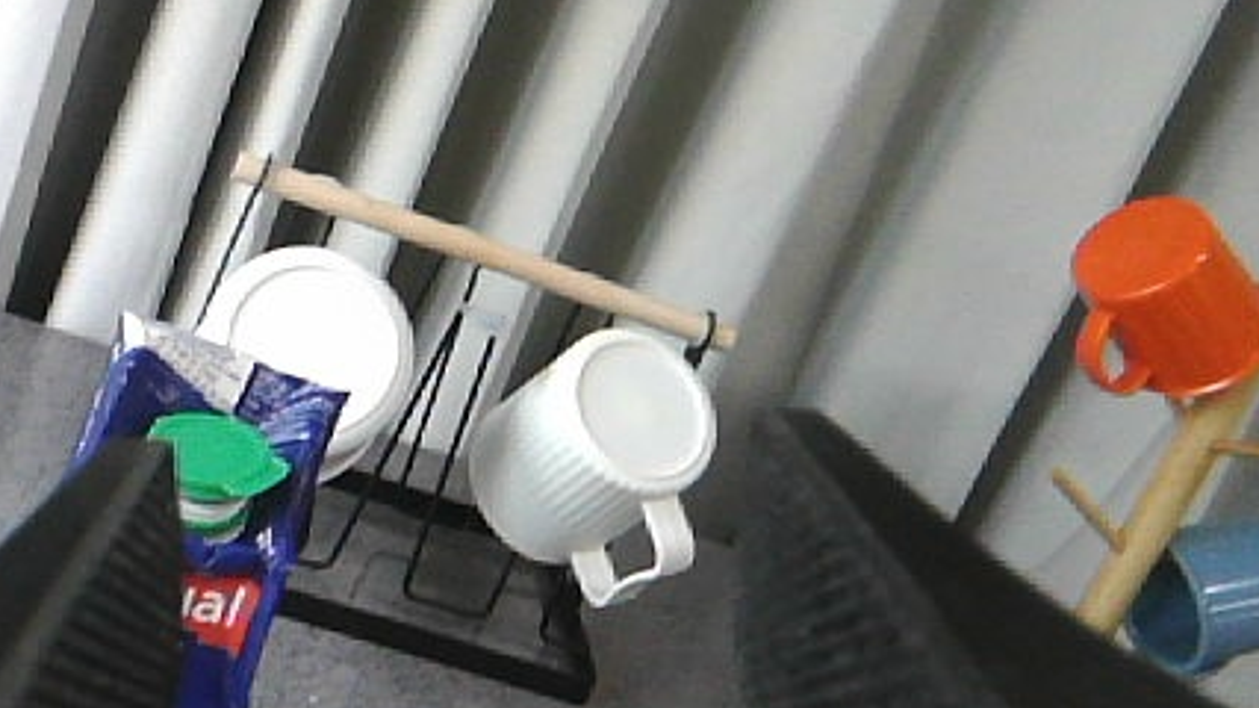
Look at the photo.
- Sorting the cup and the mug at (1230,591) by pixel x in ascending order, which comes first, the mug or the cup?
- The cup.
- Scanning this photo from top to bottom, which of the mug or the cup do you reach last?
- The mug.
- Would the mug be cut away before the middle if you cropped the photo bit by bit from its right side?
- Yes.
